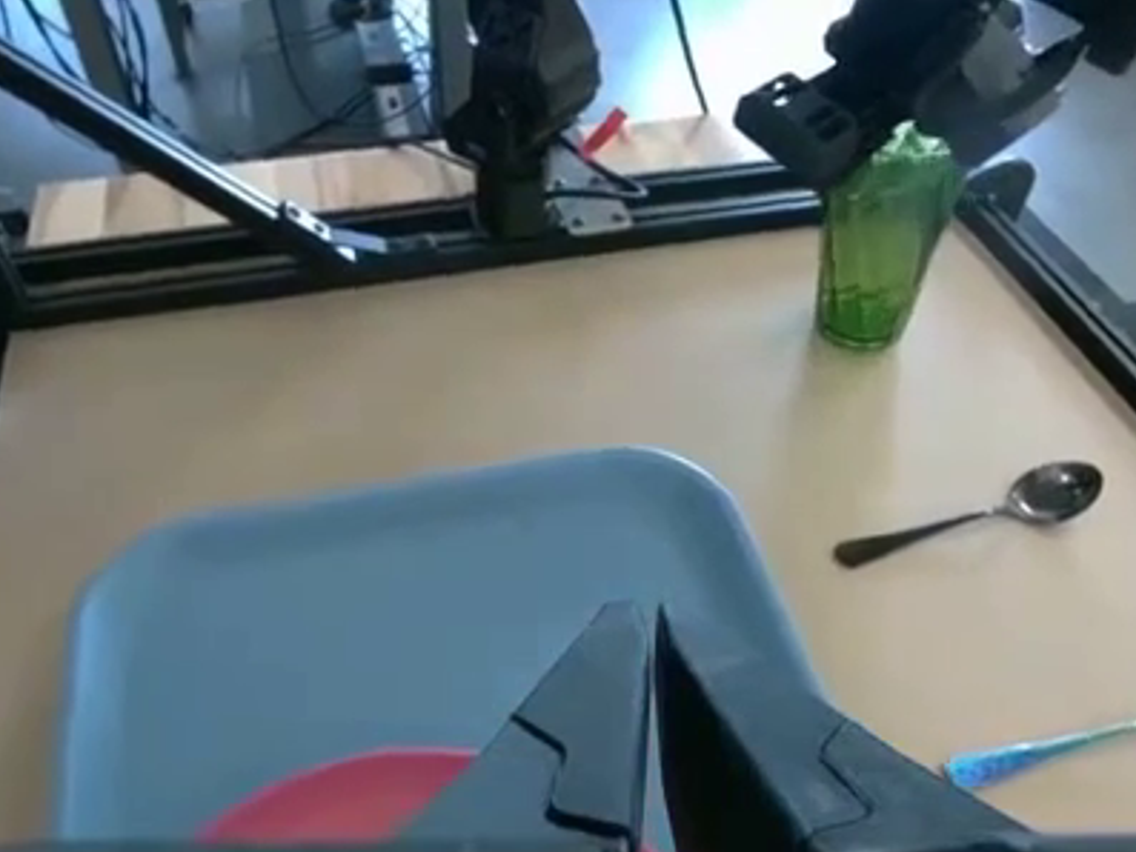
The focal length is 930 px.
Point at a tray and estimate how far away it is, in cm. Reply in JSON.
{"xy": [333, 627], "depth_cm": 48.4}
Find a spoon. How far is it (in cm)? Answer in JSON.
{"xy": [1057, 487], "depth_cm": 54.9}
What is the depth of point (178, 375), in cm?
61.3
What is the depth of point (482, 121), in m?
0.63
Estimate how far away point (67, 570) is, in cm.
50.6
